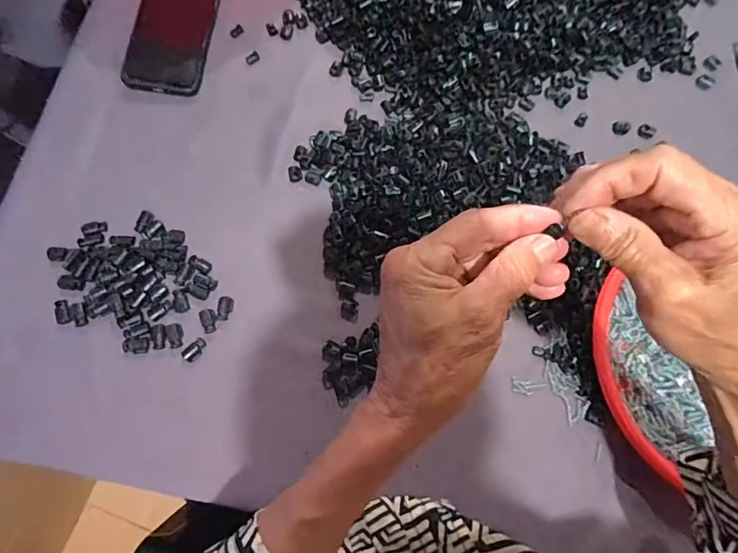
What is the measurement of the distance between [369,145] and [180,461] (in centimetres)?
32.4

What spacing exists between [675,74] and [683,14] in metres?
0.080

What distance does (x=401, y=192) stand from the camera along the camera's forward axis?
0.424 meters

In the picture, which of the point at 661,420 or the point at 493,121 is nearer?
the point at 661,420

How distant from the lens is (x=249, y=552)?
0.780 feet

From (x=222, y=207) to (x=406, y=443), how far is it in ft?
0.999

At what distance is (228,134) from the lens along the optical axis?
45.2cm

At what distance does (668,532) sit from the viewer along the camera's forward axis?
39.6cm

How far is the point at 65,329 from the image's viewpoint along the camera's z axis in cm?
39.4

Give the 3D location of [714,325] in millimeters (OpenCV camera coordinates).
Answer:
(140, 20, 199)

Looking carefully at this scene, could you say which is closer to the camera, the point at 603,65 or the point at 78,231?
the point at 78,231

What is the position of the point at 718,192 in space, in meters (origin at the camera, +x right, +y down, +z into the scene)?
(0.136, -0.033, 0.189)

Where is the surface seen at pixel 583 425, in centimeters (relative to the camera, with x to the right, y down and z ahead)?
(18.3, 12.7, 41.4)

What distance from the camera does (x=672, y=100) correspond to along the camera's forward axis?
503 mm

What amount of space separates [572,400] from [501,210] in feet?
0.874

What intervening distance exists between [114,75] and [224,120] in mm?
118

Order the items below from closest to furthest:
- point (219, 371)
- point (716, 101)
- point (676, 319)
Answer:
point (676, 319), point (219, 371), point (716, 101)

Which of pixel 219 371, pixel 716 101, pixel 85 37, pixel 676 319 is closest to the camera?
pixel 676 319

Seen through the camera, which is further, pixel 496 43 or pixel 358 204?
pixel 496 43

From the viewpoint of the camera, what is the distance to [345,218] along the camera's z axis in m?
0.428

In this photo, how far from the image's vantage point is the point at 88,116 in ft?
1.432

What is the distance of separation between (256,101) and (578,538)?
0.483 meters

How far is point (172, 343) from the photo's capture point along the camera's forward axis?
40.1 centimetres
